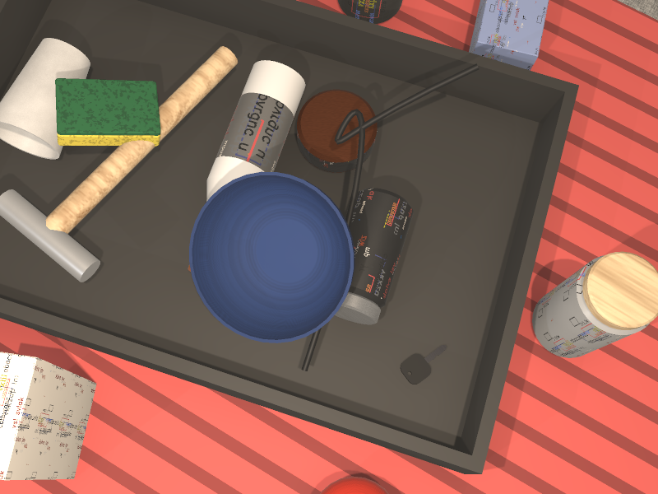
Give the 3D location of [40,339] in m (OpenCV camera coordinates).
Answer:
(-0.288, 0.092, 0.738)

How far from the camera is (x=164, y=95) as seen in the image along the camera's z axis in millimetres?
818

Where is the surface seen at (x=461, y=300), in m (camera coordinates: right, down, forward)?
(0.136, 0.055, 0.760)

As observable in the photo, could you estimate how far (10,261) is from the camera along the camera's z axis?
2.483 feet

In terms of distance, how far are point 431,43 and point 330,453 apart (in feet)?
1.399

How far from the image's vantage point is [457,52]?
764mm

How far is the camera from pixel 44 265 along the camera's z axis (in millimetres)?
757

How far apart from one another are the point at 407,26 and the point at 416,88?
3.23 inches

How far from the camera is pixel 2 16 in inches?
30.17

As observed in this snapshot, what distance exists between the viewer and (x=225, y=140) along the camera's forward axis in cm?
75.1

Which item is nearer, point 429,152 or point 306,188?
point 306,188

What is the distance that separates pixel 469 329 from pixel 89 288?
1.275 feet

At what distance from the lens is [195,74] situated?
2.524ft

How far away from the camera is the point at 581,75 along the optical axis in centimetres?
84.7

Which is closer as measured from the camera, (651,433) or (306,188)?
(306,188)

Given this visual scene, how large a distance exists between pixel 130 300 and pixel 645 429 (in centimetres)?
53.0

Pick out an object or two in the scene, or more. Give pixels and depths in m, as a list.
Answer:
- jar (375, 252): 0.707 m
- hammer (107, 177): 0.724 m

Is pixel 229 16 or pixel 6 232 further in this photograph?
pixel 229 16
